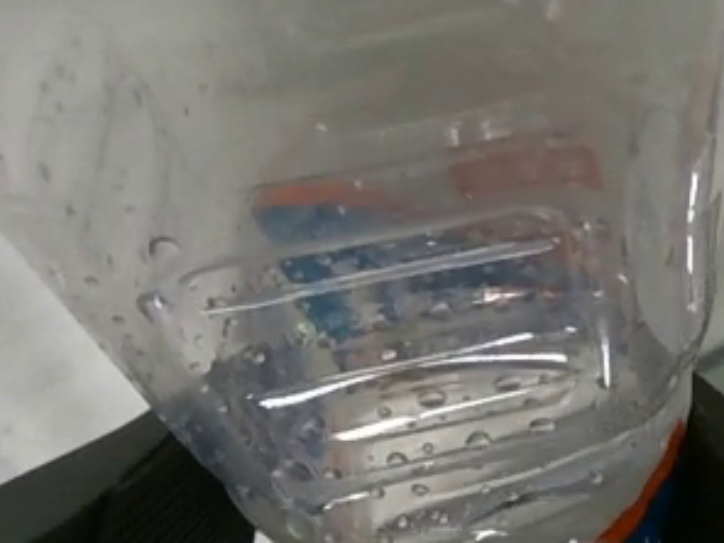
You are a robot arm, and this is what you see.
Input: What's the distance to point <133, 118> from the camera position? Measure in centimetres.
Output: 13.3 cm or so.
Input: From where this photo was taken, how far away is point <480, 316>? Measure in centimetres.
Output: 10.0 cm from the camera.
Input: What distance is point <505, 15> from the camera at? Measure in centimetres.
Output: The depth is 13.0 cm.
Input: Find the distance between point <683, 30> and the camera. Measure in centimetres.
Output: Approximately 14.1 cm.
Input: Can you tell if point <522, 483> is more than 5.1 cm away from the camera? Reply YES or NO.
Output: YES.
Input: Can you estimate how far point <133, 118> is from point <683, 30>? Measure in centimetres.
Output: Straight line: 8.1 cm.
